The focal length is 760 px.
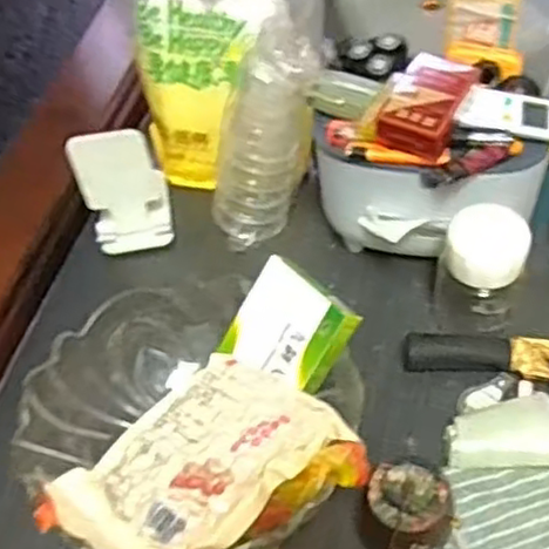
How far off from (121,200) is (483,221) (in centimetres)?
34.7

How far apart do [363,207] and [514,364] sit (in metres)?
0.190

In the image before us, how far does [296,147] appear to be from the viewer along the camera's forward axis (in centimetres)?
71.8

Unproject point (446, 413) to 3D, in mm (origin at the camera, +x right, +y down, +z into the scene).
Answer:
(143, 116, 620)

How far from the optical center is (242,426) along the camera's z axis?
19.72 inches

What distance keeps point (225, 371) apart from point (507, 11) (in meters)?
0.401

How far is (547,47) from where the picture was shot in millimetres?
1254

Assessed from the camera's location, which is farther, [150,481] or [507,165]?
[507,165]

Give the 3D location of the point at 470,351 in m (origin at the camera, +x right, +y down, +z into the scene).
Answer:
(0.167, 0.064, 0.633)

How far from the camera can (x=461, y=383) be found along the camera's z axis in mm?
638

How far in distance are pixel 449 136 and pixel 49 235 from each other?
0.383 meters

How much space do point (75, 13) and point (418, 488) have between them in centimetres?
71.7

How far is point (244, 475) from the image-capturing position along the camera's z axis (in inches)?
18.82

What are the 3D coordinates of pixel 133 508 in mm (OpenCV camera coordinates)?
(-89, 149, 489)

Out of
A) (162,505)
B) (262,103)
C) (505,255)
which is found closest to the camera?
(162,505)

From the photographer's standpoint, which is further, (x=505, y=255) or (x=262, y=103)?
(x=262, y=103)

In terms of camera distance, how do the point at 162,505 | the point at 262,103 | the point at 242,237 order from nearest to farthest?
1. the point at 162,505
2. the point at 262,103
3. the point at 242,237

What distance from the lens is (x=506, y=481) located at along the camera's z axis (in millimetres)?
568

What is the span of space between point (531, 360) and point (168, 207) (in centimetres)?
38.9

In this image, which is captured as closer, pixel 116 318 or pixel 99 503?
pixel 99 503

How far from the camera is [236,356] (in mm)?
580

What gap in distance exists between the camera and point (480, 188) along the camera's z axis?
0.638 metres

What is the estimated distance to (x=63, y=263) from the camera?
79.3 cm
